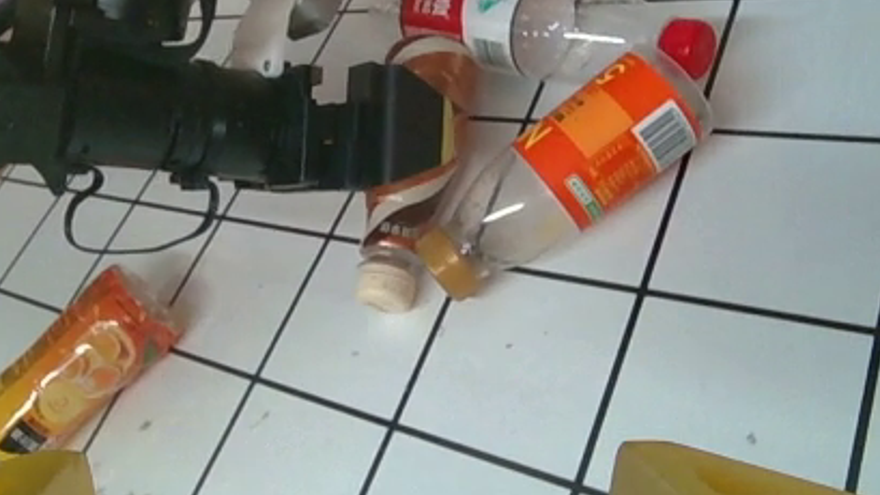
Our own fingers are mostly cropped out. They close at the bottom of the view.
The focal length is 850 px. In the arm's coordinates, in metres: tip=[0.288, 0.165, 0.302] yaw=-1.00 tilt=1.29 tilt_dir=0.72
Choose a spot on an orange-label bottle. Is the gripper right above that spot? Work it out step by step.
Orange-label bottle: at (627, 125)
Where the gripper would land: below the picture
Gap right in the picture ≈ 0.039 m
Gap up in the picture ≈ 0.265 m
Picture right, in the arm's axes = (cos(yaw), sin(yaw)) = (cos(-1.00), sin(-1.00)) = (0.540, -0.841)
Picture up, in the arm's axes = (-sin(yaw), cos(yaw)) = (0.841, 0.540)
Move = gap right × picture right + gap up × picture up = 0.039 × (0.540, -0.841) + 0.265 × (0.841, 0.540) = (0.244, 0.110) m
Target = tip + move = (0.288, 0.165) + (0.244, 0.110) = (0.532, 0.275) m
Length of the move = √(0.244² + 0.110²) = 0.268 m
Lined up (within 0.02 m)? 0.268 ≥ 0.02, so no
